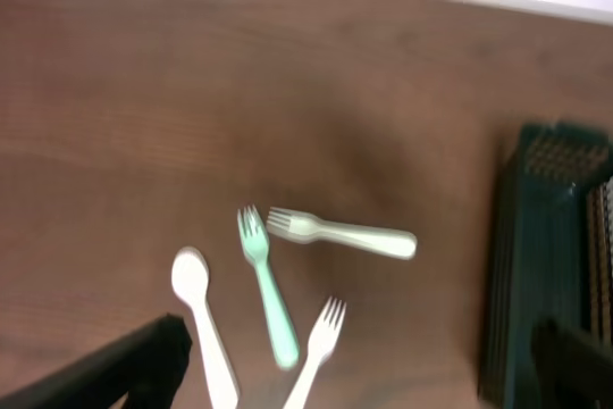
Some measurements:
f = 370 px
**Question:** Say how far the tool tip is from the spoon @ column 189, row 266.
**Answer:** Approx. 0.326 m.

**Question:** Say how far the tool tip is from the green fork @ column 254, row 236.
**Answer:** Approx. 0.312 m.

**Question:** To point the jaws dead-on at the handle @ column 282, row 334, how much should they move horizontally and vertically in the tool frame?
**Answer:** 0.072 m left; 0.196 m down.

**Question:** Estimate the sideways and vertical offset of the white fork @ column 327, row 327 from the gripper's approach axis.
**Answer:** 0.029 m left; 0.196 m down.

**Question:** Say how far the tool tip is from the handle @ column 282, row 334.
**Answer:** Approx. 0.285 m.

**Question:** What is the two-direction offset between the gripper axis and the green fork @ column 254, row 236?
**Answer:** 0.108 m left; 0.129 m down.

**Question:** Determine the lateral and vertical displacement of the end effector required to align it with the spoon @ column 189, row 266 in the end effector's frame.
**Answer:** 0.170 m left; 0.147 m down.

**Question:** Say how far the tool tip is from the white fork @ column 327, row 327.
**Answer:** Approx. 0.283 m.

